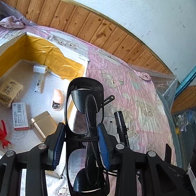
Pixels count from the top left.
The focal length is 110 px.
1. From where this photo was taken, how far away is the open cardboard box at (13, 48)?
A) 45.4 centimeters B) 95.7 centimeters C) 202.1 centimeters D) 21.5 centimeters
D
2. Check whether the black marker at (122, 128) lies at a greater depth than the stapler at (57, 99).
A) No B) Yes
A
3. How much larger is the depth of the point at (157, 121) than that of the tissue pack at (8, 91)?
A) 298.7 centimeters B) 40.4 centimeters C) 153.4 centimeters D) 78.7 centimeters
B
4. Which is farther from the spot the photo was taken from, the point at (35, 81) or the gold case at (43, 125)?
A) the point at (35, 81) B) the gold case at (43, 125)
A
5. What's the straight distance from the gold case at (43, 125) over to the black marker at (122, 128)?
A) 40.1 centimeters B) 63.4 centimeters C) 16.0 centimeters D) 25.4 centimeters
C
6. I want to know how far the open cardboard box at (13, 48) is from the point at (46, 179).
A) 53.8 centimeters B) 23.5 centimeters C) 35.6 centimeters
C
